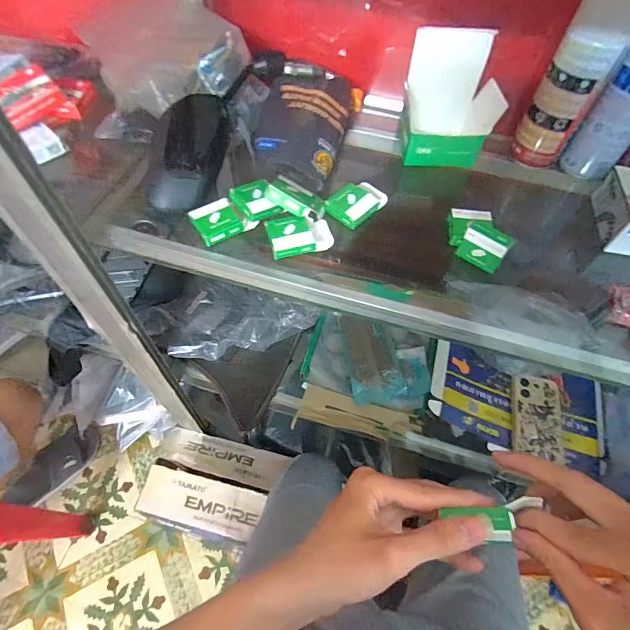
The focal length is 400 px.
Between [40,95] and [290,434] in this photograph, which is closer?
[40,95]

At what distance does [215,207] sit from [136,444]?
857 mm

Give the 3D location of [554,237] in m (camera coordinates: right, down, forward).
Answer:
(0.357, -0.115, 0.592)

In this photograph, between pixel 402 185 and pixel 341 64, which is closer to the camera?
pixel 341 64

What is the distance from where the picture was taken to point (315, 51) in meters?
0.589

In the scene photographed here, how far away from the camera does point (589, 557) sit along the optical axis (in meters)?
0.253

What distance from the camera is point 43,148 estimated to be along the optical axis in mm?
480

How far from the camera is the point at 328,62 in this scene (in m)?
0.594

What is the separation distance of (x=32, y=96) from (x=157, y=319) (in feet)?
1.129

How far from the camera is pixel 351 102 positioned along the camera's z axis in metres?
0.554

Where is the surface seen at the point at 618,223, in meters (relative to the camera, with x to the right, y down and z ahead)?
(0.330, -0.100, 0.433)

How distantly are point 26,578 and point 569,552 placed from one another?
112.7 centimetres

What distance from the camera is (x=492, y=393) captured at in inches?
27.31

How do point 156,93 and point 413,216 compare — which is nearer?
point 156,93

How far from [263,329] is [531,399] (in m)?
0.487

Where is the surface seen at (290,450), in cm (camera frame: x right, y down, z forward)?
(-5.8, 31.8, 93.2)

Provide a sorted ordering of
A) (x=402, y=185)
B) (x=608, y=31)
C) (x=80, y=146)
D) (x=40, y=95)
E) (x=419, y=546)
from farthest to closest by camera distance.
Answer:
(x=402, y=185) → (x=80, y=146) → (x=40, y=95) → (x=608, y=31) → (x=419, y=546)

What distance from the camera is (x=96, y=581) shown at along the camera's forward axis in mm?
899

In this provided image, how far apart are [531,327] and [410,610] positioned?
0.470 meters

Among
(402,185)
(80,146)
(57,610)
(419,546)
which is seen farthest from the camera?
(57,610)

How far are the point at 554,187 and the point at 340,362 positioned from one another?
43.6 centimetres

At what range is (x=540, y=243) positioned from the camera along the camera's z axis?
2.012ft

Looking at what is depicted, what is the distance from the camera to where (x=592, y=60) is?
414 millimetres
